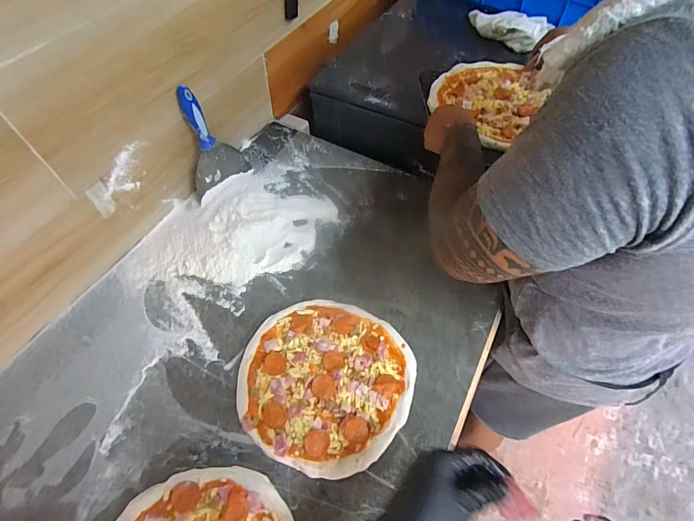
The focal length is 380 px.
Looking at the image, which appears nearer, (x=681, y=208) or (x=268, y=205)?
(x=681, y=208)

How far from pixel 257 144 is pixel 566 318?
0.768 m

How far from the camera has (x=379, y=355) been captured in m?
0.640

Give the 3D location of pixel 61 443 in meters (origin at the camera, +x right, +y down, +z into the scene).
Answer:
(-0.436, 0.279, 0.574)

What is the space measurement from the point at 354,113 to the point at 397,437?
0.695m

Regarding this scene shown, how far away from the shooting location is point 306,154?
931mm

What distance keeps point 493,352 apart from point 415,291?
21.9 cm

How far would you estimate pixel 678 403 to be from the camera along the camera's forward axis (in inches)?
59.99

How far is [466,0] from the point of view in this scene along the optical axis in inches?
43.69

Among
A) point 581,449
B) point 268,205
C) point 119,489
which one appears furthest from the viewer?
point 581,449

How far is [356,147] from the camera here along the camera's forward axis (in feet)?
3.081

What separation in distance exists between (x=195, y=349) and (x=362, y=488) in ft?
1.158

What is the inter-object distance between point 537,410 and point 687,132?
2.251ft

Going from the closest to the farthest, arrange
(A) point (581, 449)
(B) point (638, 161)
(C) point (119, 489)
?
(B) point (638, 161) < (C) point (119, 489) < (A) point (581, 449)

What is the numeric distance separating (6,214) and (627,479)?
1.922m

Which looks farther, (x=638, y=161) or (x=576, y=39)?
(x=576, y=39)

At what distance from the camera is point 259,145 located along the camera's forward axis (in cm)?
94.0

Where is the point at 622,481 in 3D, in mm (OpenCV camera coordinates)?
(998, 799, 1361)

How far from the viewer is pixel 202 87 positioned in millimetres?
746

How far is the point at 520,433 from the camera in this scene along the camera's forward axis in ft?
2.936

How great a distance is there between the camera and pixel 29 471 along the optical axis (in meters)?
0.553

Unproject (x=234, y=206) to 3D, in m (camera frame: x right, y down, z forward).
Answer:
(-0.241, -0.115, 0.804)

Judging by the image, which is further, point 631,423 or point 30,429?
point 631,423
